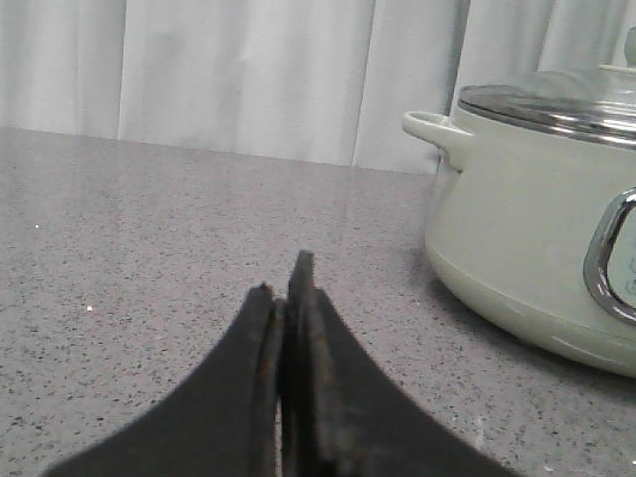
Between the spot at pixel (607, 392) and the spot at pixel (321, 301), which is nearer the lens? the spot at pixel (321, 301)
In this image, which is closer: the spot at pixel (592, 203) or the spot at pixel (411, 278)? the spot at pixel (592, 203)
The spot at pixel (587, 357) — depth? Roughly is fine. 13 inches
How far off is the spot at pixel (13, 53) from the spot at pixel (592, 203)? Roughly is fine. 28 inches
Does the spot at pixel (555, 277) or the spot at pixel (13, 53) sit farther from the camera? the spot at pixel (13, 53)
